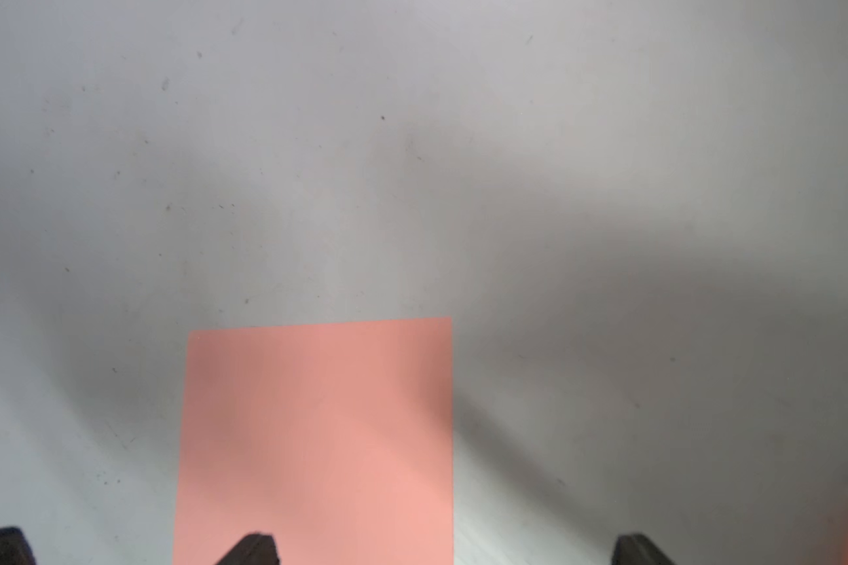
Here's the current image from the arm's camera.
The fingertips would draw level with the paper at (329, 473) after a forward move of 0.051 m.
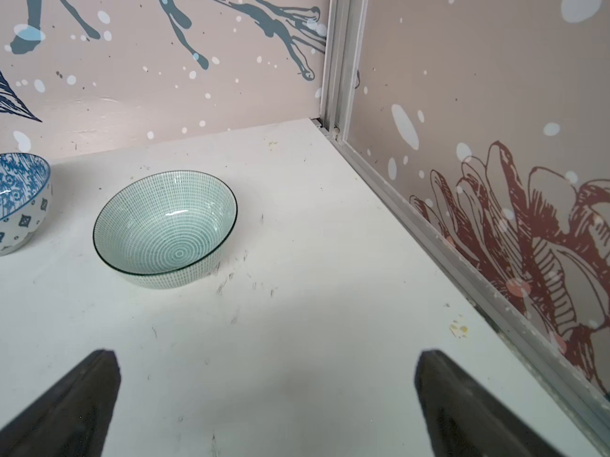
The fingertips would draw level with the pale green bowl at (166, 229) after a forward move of 0.189 m.
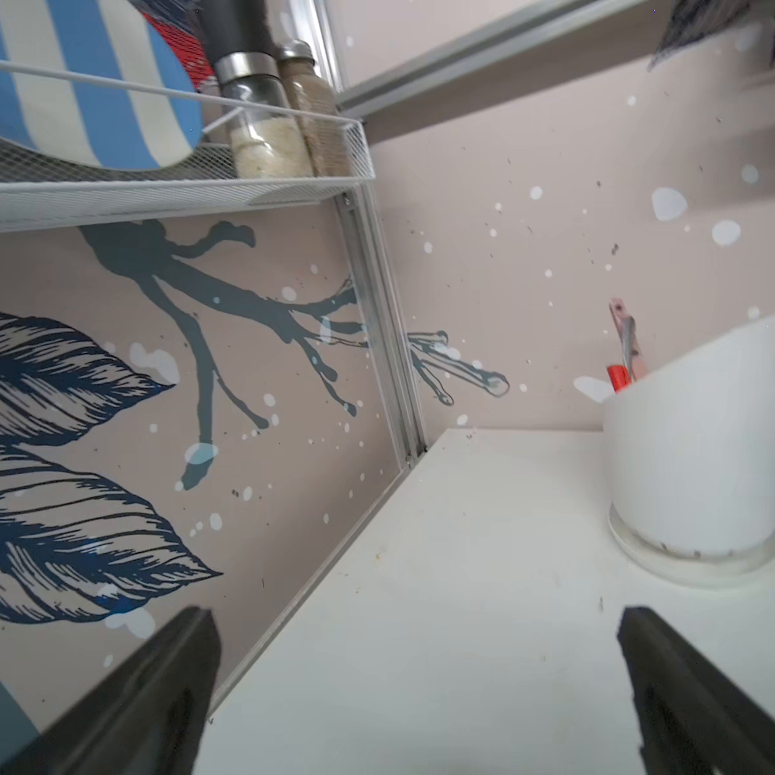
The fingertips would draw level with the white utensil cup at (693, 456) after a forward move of 0.165 m.
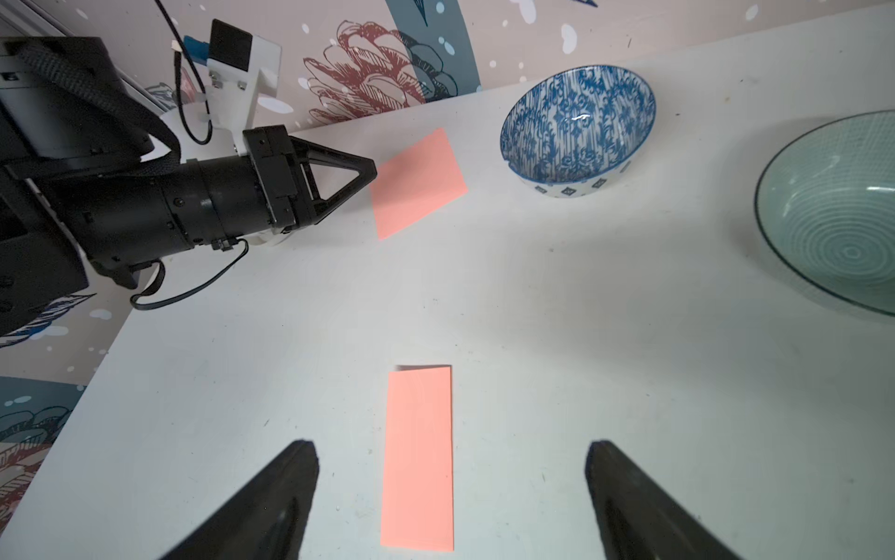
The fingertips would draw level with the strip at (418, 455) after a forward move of 0.105 m.
